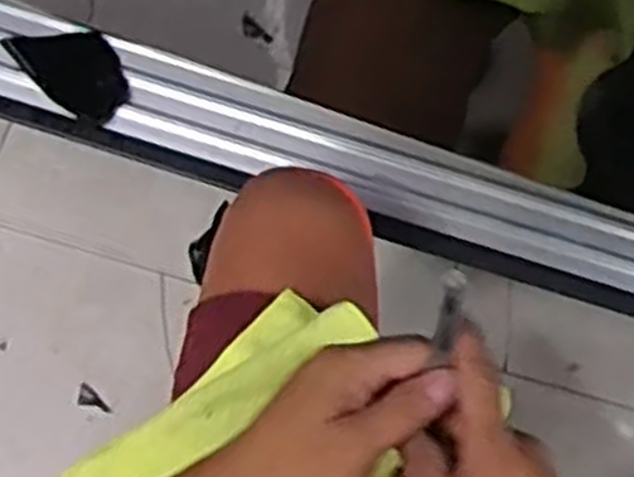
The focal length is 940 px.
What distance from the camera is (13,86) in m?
0.907

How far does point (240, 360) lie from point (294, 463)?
0.209 metres

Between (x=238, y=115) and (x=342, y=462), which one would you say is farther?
(x=238, y=115)

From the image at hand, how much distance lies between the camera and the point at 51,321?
1243 mm

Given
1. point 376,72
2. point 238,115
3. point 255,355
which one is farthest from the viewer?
point 238,115

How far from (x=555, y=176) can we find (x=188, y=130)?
34.6cm

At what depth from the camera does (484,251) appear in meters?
0.803

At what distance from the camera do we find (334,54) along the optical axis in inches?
29.15

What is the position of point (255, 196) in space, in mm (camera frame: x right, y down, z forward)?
(-46, -33, 741)

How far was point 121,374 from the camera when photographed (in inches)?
47.55

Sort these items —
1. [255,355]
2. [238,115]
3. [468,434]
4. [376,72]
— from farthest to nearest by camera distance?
[238,115] → [376,72] → [255,355] → [468,434]

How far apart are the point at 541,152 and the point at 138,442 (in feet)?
1.415

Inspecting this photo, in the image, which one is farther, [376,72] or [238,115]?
[238,115]

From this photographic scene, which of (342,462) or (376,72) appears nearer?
(342,462)

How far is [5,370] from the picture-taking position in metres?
1.231

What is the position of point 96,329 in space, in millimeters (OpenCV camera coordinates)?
(-271, 114, 1227)

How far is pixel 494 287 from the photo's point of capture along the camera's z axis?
3.715 feet

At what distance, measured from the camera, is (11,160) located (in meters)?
1.285

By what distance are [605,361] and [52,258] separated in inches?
28.04

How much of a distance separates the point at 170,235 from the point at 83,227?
0.118 meters

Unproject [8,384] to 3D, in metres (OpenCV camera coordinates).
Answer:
(-0.376, 0.180, 1.228)

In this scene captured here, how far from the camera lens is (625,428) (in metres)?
1.092

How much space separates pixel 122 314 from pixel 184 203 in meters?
0.159
